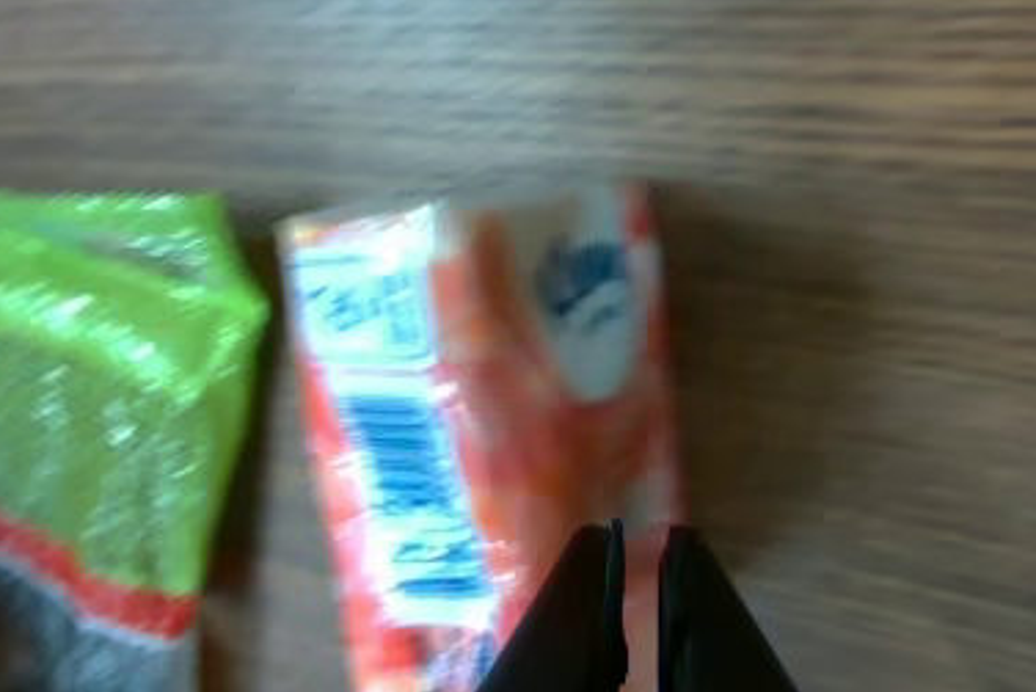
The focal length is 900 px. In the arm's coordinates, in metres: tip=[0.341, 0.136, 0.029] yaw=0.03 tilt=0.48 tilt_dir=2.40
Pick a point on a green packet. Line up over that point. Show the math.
Green packet: at (15, 334)
Where the gripper would land: (734, 451)
Gap right in the image ≈ -0.143 m
Gap up in the image ≈ 0.007 m
Image right, in the arm's axes = (cos(yaw), sin(yaw)) = (cos(0.03), sin(0.03)) = (1.000, 0.030)
Image up, in the arm's axes = (-sin(yaw), cos(yaw)) = (-0.030, 1.000)
Move = gap right * image right + gap up * image up = -0.143 * (1.000, 0.030) + 0.007 * (-0.030, 1.000) = (-0.143, 0.003) m
Target = tip + move = (0.341, 0.136) + (-0.143, 0.003) = (0.198, 0.139) m
Length of the move = sqrt((-0.143)^2 + 0.003^2) = 0.143 m
Lined up to begin with (within 0.02 m)? 0.143 >= 0.02, so no
